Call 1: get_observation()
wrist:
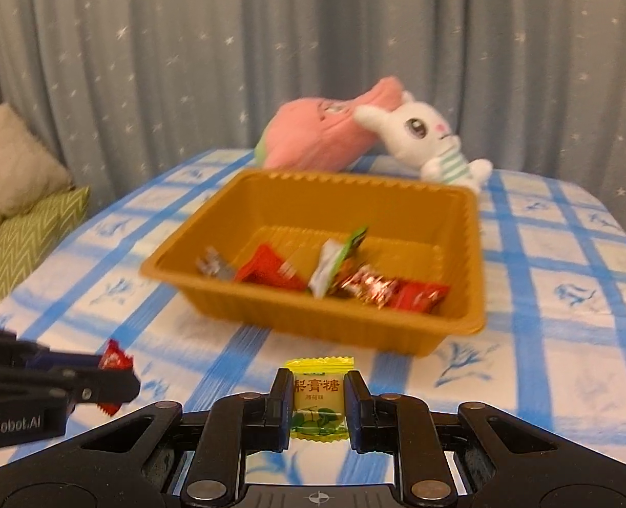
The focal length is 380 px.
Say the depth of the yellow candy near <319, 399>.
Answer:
About 5.0 inches.
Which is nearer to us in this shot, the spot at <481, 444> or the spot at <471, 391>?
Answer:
The spot at <481, 444>.
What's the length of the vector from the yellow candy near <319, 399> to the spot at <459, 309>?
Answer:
About 6.5 inches.
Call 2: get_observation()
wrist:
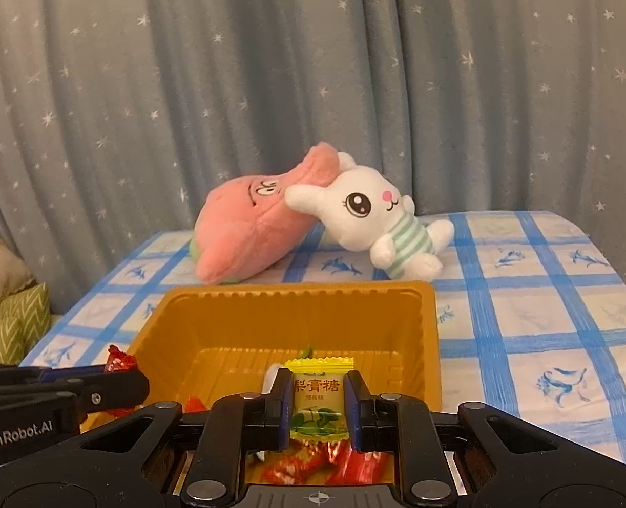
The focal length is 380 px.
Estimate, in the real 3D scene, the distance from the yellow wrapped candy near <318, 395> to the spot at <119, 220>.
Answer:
About 33.1 inches.
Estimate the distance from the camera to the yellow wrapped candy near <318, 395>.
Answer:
About 5.1 inches.
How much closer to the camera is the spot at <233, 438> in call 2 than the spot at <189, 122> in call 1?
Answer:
30.7 inches.
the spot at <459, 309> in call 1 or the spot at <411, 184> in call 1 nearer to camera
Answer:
The spot at <459, 309> in call 1.
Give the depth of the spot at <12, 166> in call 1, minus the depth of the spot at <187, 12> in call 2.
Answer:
11.5 inches.
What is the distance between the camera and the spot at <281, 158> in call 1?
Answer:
About 19.1 inches.
